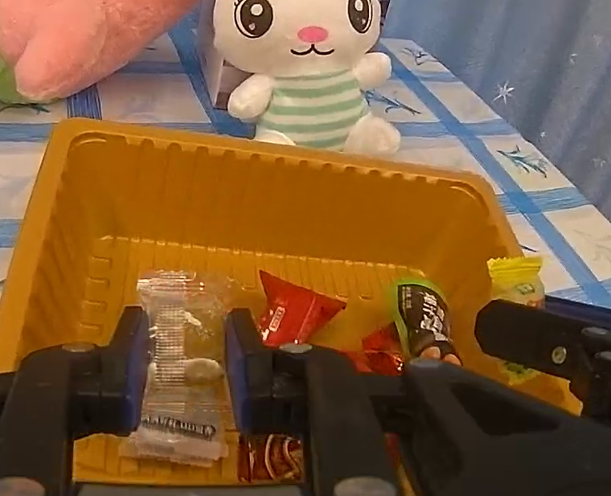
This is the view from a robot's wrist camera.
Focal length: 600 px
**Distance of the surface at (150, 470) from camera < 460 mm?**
yes

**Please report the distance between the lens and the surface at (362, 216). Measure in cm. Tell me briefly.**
The z-distance from the camera to the surface at (362, 216) is 37.6 cm.

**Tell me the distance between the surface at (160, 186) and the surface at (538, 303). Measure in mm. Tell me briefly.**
distance from the surface at (160, 186) to the surface at (538, 303) is roughly 222 mm

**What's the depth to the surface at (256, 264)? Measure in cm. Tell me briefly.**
The surface at (256, 264) has a depth from the camera of 36.8 cm.

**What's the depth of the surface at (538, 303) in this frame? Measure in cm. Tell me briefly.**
Along the camera's viewing axis, the surface at (538, 303) is 19.7 cm out.

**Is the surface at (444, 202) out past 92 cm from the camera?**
no

